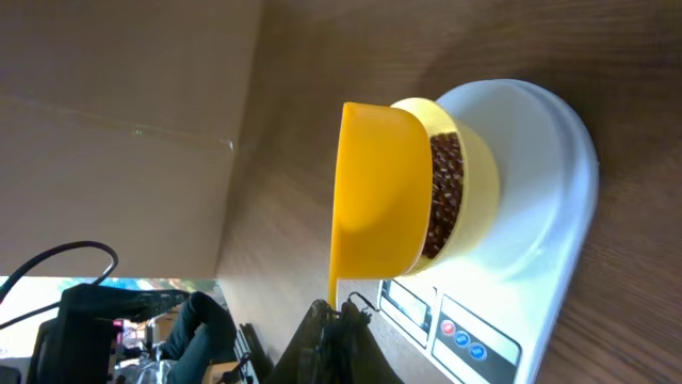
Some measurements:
the camera and the surface at column 452, row 328 less than 58 centimeters apart?

Yes.

the camera and the surface at column 143, row 143 less than 200 centimeters apart?

Yes.

the camera and the surface at column 489, row 238 less than 31 centimeters apart?

Yes.

the camera and the surface at column 187, row 249 less than 140 centimeters apart?

Yes.

the camera and the surface at column 507, row 225 less than 30 centimeters apart?

Yes.

